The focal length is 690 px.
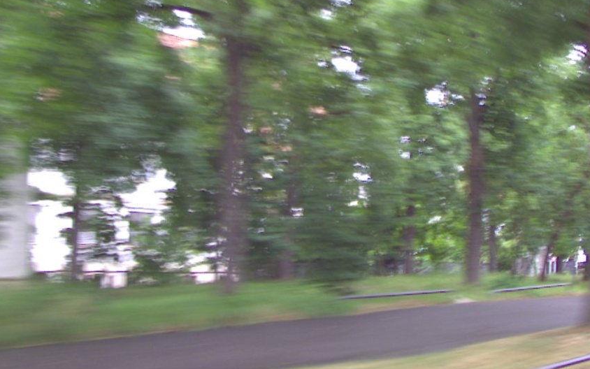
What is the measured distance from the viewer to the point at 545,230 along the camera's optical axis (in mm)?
21615

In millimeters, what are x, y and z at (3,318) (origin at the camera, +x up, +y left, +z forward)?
(-1615, 3663, 8469)

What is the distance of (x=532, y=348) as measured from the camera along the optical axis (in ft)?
25.8

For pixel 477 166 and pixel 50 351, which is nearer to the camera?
pixel 50 351

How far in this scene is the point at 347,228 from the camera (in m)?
12.7

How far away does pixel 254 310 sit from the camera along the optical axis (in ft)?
34.5

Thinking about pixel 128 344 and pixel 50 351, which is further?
pixel 128 344

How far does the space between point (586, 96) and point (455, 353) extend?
6.66 m

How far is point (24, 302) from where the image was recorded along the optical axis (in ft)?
28.7

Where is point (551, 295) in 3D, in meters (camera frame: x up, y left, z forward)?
(-2.46, -5.87, 15.94)

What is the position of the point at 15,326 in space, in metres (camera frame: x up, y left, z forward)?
(-1.66, 3.40, 8.23)

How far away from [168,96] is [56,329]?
7.44m

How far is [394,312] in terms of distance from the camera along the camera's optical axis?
1171 centimetres

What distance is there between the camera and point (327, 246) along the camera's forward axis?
1361 cm

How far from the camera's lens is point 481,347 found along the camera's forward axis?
7.94 metres

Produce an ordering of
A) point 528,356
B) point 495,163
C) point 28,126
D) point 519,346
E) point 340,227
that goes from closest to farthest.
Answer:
point 528,356, point 519,346, point 28,126, point 340,227, point 495,163

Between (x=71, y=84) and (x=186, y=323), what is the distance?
364cm

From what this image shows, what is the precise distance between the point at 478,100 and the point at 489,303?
265 inches

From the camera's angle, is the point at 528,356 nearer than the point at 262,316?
Yes

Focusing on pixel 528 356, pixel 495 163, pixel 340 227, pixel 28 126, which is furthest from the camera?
pixel 495 163

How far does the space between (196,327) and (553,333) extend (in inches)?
184

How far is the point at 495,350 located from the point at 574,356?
2.70 ft

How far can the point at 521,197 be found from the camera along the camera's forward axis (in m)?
19.0
